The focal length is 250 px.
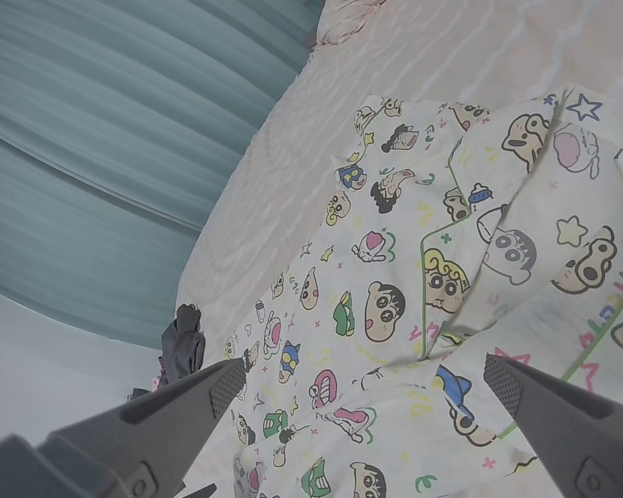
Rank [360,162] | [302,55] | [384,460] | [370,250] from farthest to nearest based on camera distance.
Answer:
[302,55], [360,162], [370,250], [384,460]

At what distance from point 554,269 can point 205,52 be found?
1.66 metres

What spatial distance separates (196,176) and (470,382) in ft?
5.68

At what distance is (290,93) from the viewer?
3.150ft

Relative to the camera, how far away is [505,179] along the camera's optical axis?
0.15m

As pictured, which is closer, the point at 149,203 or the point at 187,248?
the point at 149,203

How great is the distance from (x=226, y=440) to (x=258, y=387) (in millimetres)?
190

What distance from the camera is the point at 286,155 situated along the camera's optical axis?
2.063ft

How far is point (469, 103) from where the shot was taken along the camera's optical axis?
21.0cm

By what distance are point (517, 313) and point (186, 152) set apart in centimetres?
171.2

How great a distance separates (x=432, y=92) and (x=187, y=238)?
1.83 meters

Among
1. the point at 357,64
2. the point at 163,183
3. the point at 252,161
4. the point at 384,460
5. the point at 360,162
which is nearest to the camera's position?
the point at 384,460

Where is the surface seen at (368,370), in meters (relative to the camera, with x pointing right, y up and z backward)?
(0.047, -0.108, -0.209)

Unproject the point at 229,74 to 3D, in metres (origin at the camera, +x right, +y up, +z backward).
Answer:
(-0.491, 0.954, -1.239)

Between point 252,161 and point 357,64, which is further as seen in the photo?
point 252,161

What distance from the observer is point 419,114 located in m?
0.26

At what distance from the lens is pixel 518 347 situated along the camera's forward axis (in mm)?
109

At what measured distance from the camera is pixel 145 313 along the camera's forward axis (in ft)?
6.74

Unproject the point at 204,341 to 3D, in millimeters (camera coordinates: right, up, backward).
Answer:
(-310, -263, -697)

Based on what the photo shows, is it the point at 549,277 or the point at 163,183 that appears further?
the point at 163,183

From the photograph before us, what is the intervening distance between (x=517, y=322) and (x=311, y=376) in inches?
9.02

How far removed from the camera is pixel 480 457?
0.11m

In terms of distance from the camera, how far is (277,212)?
1.740 ft
